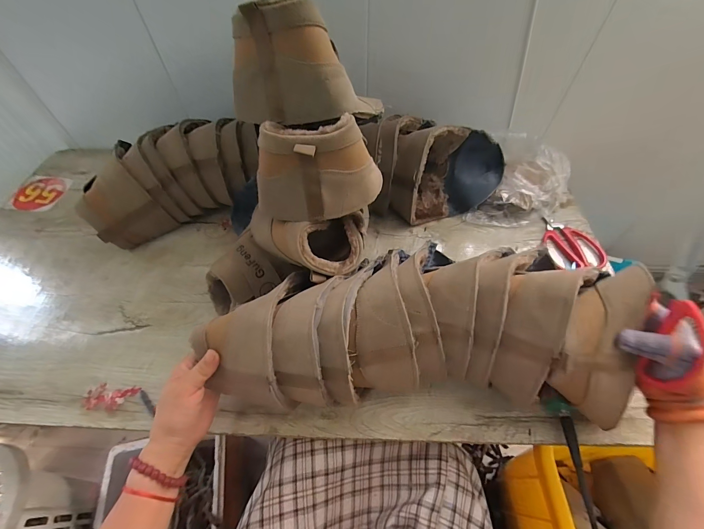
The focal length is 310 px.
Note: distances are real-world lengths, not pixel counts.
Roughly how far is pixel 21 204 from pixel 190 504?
75.0 cm

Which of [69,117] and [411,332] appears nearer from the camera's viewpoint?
[411,332]

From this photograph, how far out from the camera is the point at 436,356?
14.25 inches

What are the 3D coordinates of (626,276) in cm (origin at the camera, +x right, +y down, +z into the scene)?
(30.4, 1.3, 34.7)

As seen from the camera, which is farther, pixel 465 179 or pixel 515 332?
pixel 465 179

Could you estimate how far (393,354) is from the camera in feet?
1.156

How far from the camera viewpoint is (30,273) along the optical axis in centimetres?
58.0

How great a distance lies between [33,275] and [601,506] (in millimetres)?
1259

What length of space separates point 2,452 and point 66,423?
21.9 cm

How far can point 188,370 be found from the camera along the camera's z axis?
36.1cm

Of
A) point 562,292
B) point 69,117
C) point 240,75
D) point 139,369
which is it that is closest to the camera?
point 562,292

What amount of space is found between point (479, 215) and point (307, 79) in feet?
1.408

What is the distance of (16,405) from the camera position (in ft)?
1.435

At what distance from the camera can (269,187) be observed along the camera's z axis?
0.374 meters

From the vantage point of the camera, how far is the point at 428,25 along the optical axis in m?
0.573

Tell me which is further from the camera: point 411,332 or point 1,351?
point 1,351

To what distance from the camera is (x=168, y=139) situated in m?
0.557

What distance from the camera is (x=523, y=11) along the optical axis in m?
0.533

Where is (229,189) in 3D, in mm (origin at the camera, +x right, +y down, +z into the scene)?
(-228, -139, 582)

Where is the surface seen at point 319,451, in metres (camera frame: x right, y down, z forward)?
(-0.043, 0.246, 0.413)

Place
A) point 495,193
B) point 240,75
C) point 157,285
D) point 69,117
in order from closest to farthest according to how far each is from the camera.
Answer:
point 240,75
point 157,285
point 495,193
point 69,117

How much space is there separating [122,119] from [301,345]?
3.294ft

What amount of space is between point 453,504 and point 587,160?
1.087m
